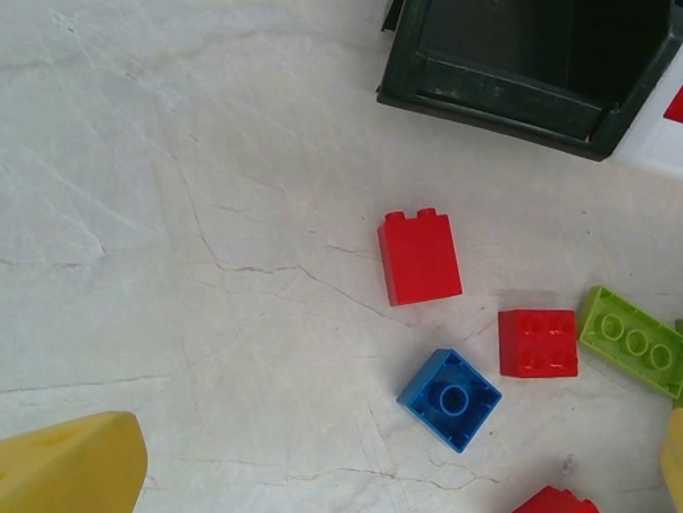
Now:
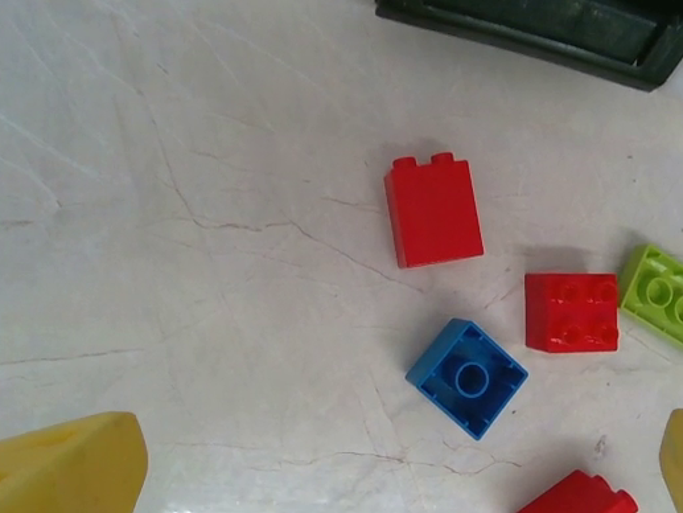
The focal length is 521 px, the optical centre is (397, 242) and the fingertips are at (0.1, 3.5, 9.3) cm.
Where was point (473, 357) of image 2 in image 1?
[455, 381]
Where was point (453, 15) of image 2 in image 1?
[439, 102]
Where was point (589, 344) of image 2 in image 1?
[554, 370]
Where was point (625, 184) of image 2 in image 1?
[581, 235]
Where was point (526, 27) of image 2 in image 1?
[497, 111]
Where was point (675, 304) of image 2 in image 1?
[626, 337]
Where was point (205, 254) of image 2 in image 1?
[225, 293]
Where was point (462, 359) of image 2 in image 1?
[445, 383]
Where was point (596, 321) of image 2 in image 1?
[558, 351]
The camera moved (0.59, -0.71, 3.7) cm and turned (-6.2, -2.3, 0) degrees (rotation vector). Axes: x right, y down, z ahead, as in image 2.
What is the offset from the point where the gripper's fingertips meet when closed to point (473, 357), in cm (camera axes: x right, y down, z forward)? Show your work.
Match in image 1: (455, 381)
Lens distortion: small
Corrected for the turn = (455, 381) rotated by (6.2, 2.3, 0) degrees = (475, 323)
Disparity in y = 323 - 357 = -34 px
Pixels from centre = 323 - 242 = 81 px
Depth = (focal length * move down - pixels from centre * move ahead) / disparity = (521 * (-0.71) - 81 * 3.7) / (-34) = (-369.91 - 299.7) / (-34) = -669.61 / (-34) = 19.7 cm
Right of the camera = (x - centre x) * depth / focal length = (473 - 397) * 19.7 / 521 = 2.9 cm
Down from the camera = (y - centre y) * depth / focal length = (357 - 242) * 19.7 / 521 = 4.3 cm
From the fingertips = (right, down, depth) - fingertips = (2.9, 4.3, 19.7) - (0.1, 3.5, 9.3) = (2.8, 0.8, 10.4) cm
Between the fingers? no
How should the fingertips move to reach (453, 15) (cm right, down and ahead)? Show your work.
Match in image 1: (439, 102)
Lens distortion: small, but the parallax is too slight for a reliable depth
Estimated depth ≈ 19.0 cm
Right of the camera = (x - centre x) * depth / focal length = (453 - 397) * 19.0 / 521 = 2.0 cm
Down from the camera = (y - centre y) * depth / focal length = (15 - 242) * 19.0 / 521 = -8.3 cm
From the fingertips = (right, down, depth) - fingertips = (2.0, -8.3, 19.0) - (0.1, 3.5, 9.3) = (1.9, -11.8, 9.7) cm
Between the fingers? no
